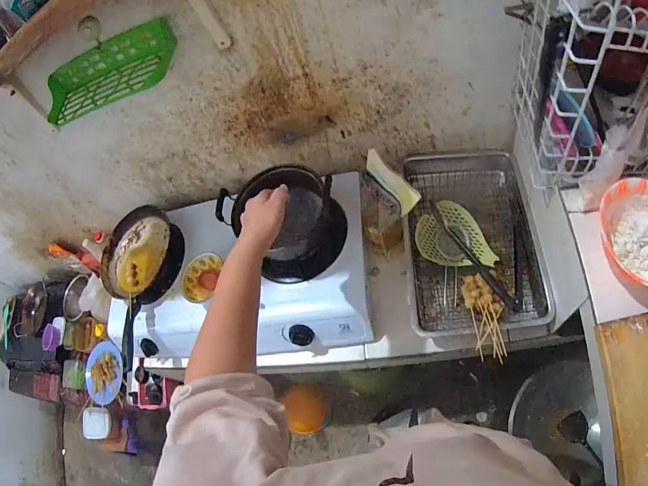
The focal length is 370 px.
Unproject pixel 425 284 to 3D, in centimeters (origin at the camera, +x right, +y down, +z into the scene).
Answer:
(20.8, 8.6, 74.4)

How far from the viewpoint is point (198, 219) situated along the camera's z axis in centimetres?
87.3

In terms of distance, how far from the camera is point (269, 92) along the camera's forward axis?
2.298 feet

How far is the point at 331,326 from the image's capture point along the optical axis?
728mm

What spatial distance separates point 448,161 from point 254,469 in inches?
32.35

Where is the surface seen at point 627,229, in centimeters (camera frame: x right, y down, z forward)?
(46.6, -3.1, 43.7)

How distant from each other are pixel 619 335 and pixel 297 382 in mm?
1100

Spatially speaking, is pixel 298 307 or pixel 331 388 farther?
pixel 331 388

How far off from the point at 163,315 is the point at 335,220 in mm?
478

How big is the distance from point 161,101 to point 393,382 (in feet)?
3.697

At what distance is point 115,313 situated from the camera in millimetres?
861

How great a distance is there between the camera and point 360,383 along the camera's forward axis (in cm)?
123.8

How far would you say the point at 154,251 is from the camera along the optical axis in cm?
89.4

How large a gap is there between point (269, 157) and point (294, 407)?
35.18 inches

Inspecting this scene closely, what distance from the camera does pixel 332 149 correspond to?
847mm

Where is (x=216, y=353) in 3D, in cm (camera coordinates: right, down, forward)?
(-12.1, 11.7, 38.3)

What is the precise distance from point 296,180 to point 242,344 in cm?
50.9

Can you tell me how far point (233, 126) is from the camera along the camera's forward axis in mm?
779

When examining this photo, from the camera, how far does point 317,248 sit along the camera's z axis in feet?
2.521
